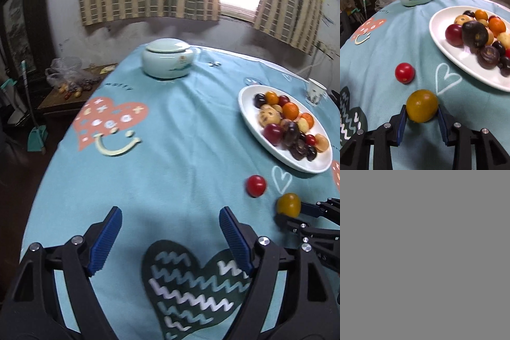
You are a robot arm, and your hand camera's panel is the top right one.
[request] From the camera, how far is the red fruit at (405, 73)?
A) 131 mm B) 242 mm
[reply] A
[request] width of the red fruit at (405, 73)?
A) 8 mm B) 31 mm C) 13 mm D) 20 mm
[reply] B
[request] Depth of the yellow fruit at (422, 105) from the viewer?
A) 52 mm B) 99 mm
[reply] B
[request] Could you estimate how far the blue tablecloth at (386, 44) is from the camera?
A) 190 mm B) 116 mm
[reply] A
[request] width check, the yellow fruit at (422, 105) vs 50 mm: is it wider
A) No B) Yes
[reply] A
